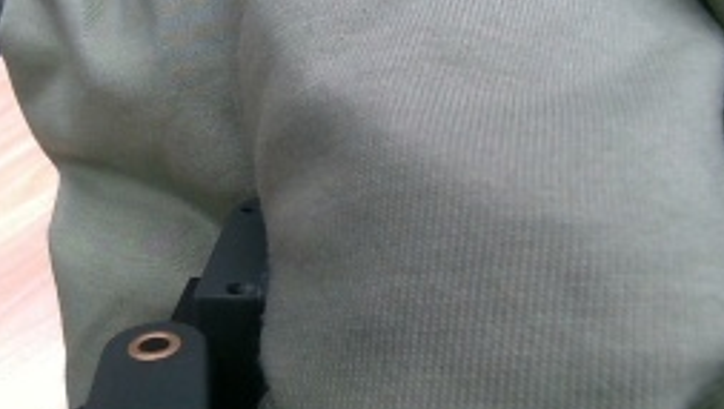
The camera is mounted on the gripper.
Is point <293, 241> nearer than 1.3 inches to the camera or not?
No.
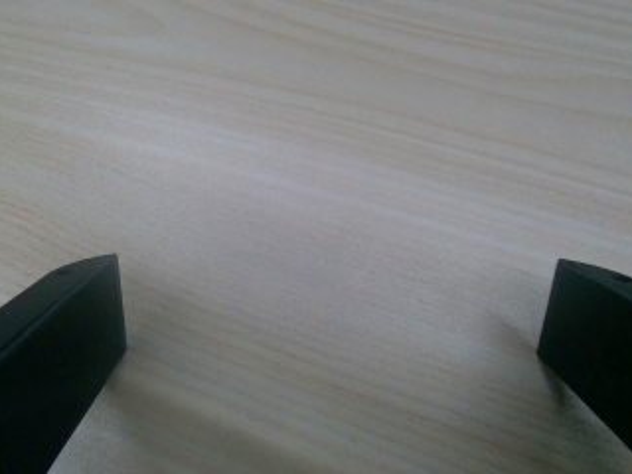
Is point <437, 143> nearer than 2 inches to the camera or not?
No.
